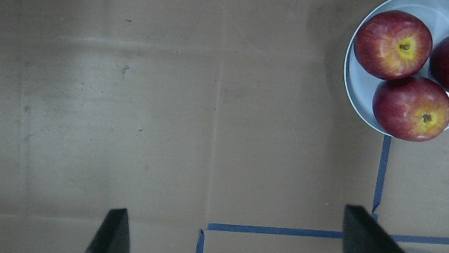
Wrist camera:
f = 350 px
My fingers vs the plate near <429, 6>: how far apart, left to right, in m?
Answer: 0.266 m right
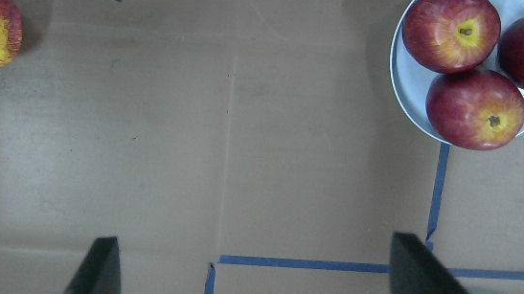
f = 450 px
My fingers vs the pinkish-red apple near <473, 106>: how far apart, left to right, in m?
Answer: 0.217 m right
